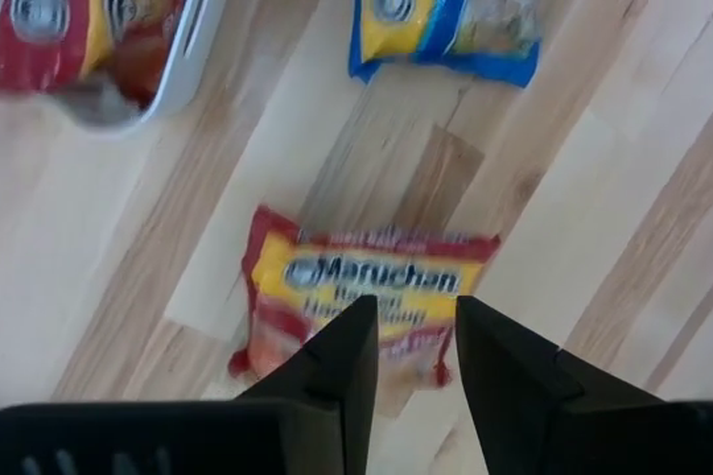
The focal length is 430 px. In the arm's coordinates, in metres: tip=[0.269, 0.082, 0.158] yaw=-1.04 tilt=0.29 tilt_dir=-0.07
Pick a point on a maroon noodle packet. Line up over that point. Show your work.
Maroon noodle packet: at (343, 275)
Spot straight below the gripper: (362, 254)
Offset right in the image ~ -0.010 m
Offset up in the image ~ -0.011 m
Image right, in the arm's axes = (cos(yaw), sin(yaw)) = (cos(-1.04), sin(-1.04)) = (0.506, -0.862)
Image up, in the arm's axes = (-sin(yaw), cos(yaw)) = (0.862, 0.506)
Move = offset right * image right + offset up * image up = -0.010 * (0.506, -0.862) + (-0.011) * (0.862, 0.506) = (-0.015, 0.003) m
Goal = tip + move = (0.269, 0.082) + (-0.015, 0.003) = (0.254, 0.085) m
Distance to move = sqrt((-0.015)**2 + 0.003**2) = 0.015 m
Lined up before moving (within 0.02 m)? 0.015 < 0.02, so yes
